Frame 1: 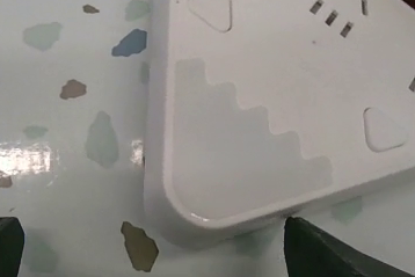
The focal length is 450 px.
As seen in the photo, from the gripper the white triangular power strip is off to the right.
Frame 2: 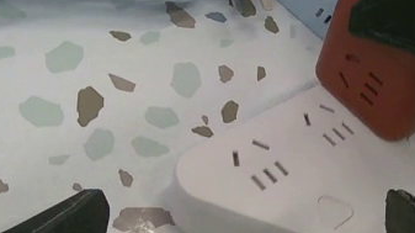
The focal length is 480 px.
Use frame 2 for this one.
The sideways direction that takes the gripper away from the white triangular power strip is left.
